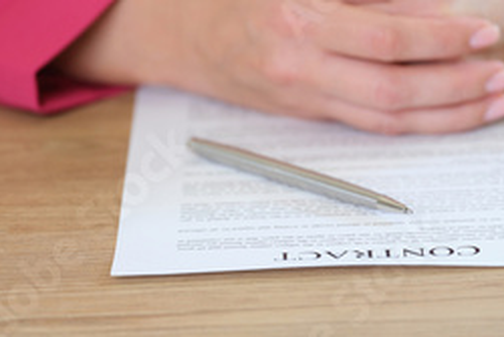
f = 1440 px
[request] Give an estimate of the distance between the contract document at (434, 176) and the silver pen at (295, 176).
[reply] 0.060 meters
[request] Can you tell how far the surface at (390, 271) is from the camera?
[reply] 0.560 meters
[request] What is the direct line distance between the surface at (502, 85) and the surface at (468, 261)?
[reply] 0.122 meters
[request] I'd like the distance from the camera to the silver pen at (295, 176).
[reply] 0.614 meters
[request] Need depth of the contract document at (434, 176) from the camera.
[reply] 0.618 meters
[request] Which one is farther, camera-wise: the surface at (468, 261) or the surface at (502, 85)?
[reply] the surface at (502, 85)
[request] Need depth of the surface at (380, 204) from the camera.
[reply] 0.595 meters
